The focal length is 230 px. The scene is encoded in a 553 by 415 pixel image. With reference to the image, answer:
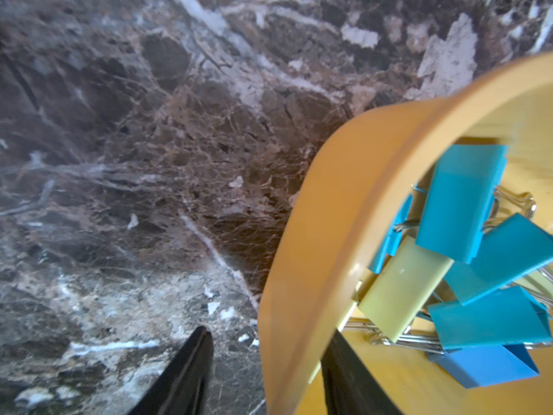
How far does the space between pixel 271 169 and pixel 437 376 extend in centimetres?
18.2

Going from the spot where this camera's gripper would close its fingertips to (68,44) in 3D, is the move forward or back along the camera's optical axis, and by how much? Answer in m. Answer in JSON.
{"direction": "back", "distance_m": 0.020}

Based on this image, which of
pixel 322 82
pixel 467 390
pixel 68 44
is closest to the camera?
pixel 68 44

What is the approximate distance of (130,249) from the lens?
4.13 inches

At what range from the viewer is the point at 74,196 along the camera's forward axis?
0.092 meters

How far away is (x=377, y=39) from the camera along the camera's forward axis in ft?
0.336

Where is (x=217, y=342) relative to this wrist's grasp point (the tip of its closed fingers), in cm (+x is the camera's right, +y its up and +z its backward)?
(-3.2, -2.5, -4.2)

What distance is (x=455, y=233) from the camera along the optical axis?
11.2 cm

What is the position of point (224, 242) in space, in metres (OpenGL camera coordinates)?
(-0.026, -0.016, -0.116)

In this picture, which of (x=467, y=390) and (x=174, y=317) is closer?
(x=174, y=317)

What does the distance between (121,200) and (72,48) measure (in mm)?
53

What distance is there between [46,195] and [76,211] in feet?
0.037

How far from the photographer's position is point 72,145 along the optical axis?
0.086 meters

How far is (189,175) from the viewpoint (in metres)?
0.101

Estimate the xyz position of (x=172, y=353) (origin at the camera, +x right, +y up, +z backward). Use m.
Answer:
(-0.060, -0.079, -0.131)

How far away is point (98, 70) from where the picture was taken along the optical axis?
0.080 meters

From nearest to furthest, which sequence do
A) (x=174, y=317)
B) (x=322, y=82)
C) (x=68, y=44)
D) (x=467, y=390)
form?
(x=68, y=44)
(x=322, y=82)
(x=174, y=317)
(x=467, y=390)

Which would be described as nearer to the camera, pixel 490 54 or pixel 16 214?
pixel 16 214

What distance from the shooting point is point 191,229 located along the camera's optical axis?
0.109 meters

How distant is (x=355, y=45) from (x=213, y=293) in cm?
13.0

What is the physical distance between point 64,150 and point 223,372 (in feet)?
0.464

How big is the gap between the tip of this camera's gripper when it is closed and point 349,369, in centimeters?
3.6

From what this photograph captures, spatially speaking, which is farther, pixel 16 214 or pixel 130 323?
pixel 130 323

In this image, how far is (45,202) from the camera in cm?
9.0

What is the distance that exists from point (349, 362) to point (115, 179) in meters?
0.108

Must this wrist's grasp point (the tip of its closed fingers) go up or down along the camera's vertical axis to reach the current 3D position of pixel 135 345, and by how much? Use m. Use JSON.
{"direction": "down", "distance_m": 0.020}
